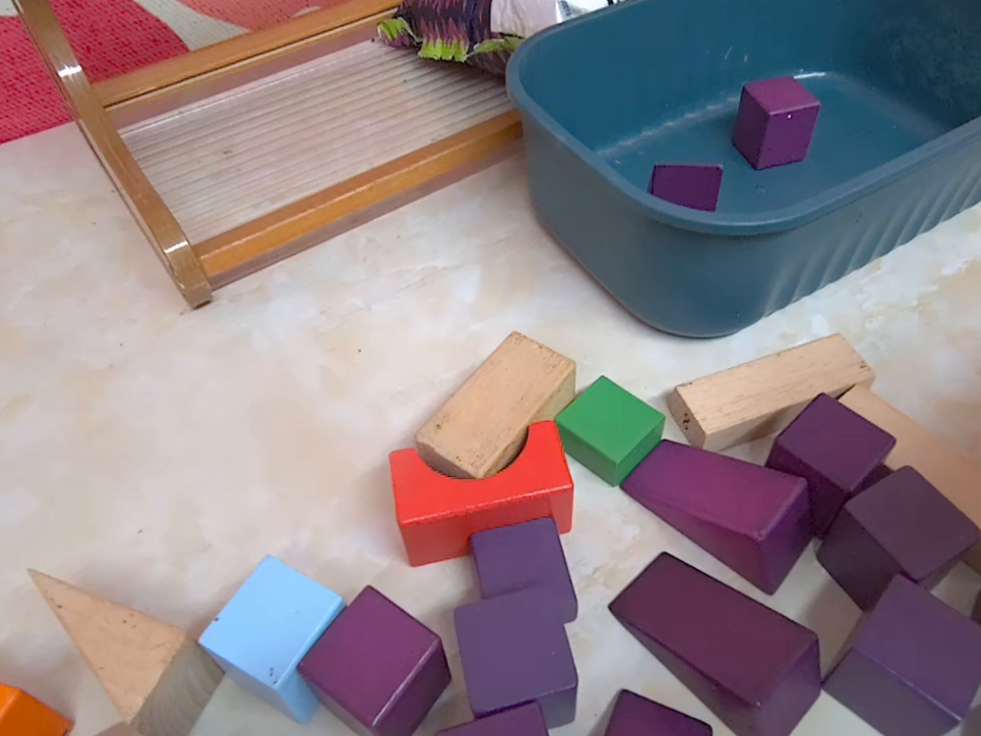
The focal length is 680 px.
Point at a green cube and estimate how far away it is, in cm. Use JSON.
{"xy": [614, 427], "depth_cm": 24.9}
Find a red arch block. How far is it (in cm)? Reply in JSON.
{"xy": [444, 507], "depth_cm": 21.8}
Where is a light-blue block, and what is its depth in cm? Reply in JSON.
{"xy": [282, 609], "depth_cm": 19.7}
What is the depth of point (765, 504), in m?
0.22
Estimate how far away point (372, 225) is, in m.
0.35
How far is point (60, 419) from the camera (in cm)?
27.8
